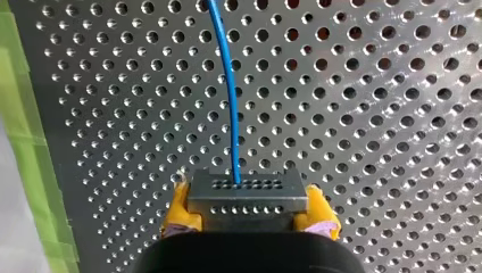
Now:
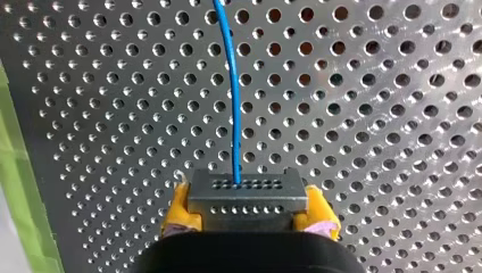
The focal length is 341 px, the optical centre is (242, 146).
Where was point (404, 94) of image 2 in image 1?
[418, 79]
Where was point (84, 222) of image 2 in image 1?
[101, 208]
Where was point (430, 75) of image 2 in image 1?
[444, 59]
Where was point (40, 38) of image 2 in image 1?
[62, 26]
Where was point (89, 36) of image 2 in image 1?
[109, 24]
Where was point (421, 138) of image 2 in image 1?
[434, 121]
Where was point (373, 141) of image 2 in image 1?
[387, 125]
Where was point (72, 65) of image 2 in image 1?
[92, 53]
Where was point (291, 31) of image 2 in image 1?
[309, 16]
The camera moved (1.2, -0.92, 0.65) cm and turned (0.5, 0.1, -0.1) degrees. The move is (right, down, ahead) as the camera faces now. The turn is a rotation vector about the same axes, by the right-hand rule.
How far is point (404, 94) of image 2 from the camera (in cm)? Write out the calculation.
Same point in image 1: (418, 79)
Lens distortion: small
With the camera's turn undone = (418, 79) rotated by (-0.5, -0.1, 0.1) degrees = (417, 82)
Shift in x = 417 - 404 = 13 px
Pixels from centre = 417 - 242 = 175 px
Depth = (focal length * move right - pixels from centre * move ahead) / shift = (341 * 1.2 - 175 * 0.65) / 13 = (409.2 - 113.75) / 13 = 295.45 / 13 = 22.7 cm
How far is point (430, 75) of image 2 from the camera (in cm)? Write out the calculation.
Same point in image 1: (444, 59)
Lens distortion: small
With the camera's turn undone = (444, 59) rotated by (-0.5, -0.1, 0.1) degrees = (443, 63)
Shift in x = 443 - 430 = 13 px
Pixels from centre = 443 - 242 = 201 px
Depth = (focal length * move right - pixels from centre * move ahead) / shift = (341 * 1.2 - 201 * 0.65) / 13 = (409.2 - 130.65) / 13 = 278.55 / 13 = 21.4 cm
